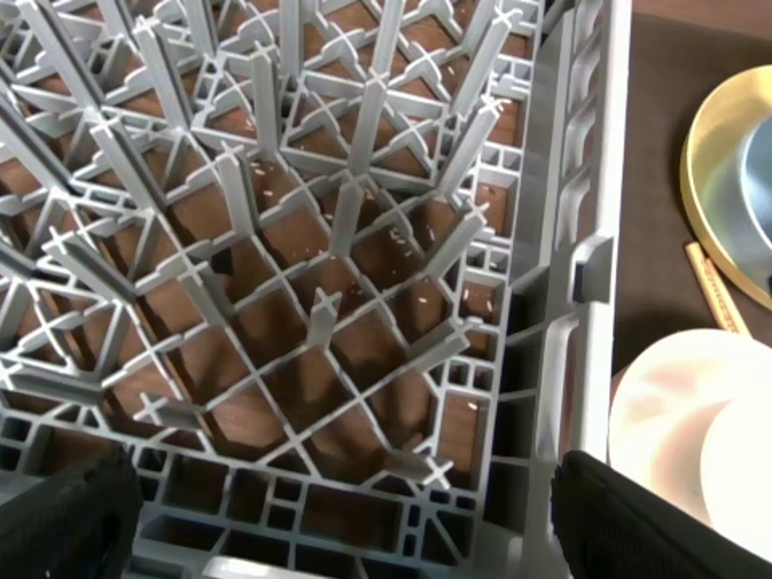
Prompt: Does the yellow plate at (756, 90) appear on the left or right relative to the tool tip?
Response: Right.

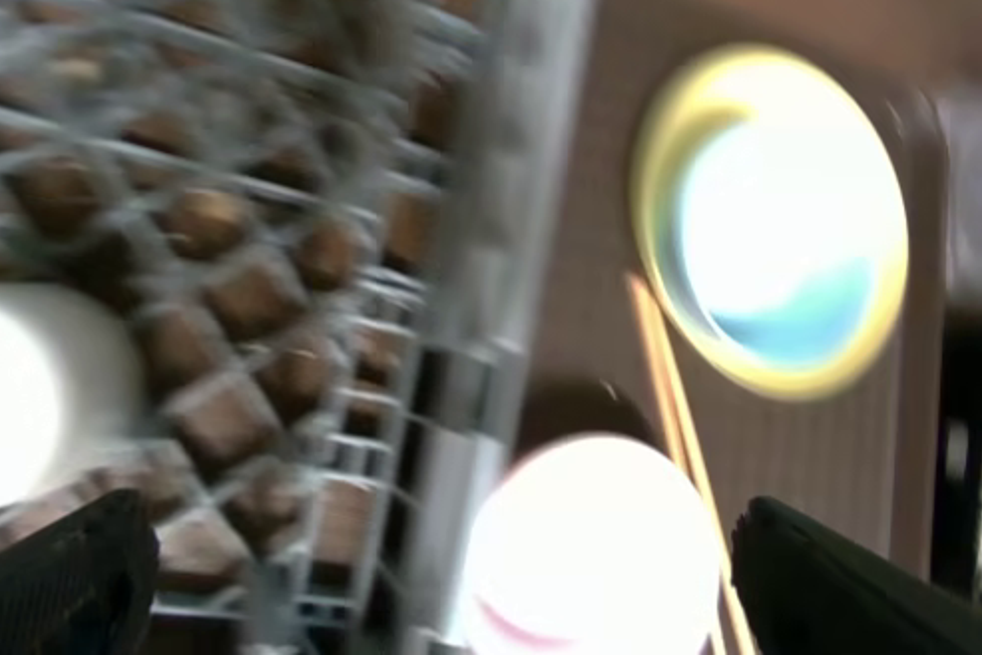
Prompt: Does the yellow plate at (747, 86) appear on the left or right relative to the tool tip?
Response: Right.

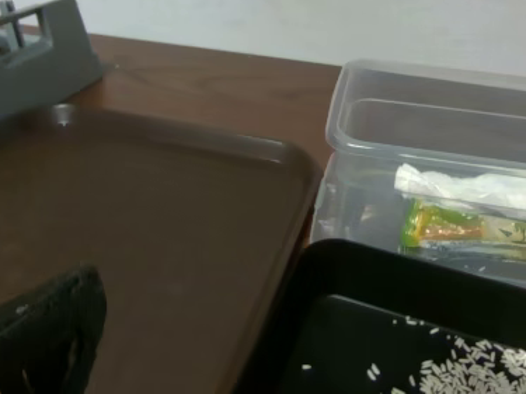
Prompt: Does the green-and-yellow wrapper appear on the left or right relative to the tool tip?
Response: Right.

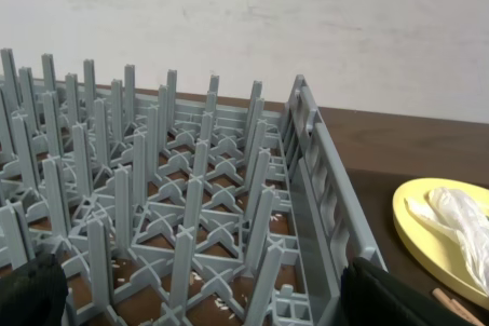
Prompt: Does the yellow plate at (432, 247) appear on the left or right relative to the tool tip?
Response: Right.

